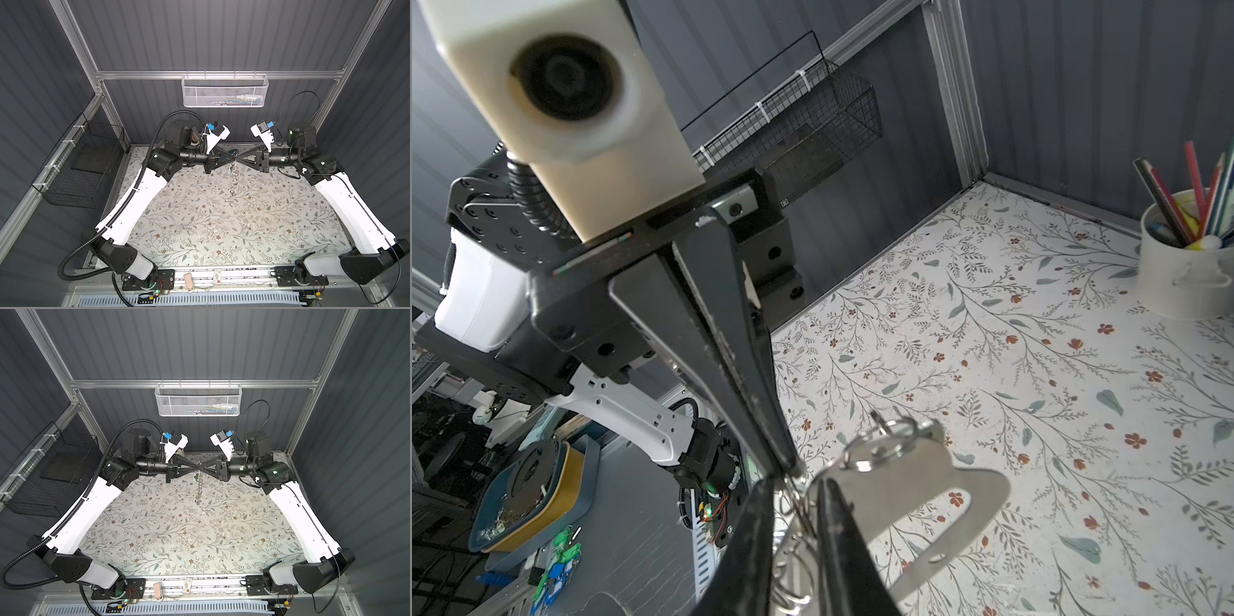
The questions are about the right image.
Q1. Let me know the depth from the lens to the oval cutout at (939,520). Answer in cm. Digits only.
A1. 44.4

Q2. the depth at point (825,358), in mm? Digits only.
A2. 692

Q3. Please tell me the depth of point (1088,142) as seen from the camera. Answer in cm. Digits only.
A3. 58.4

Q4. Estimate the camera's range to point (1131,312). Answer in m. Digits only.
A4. 0.496

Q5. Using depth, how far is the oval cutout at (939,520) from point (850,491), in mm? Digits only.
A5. 416

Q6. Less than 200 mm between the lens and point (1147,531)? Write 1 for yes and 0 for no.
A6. 0

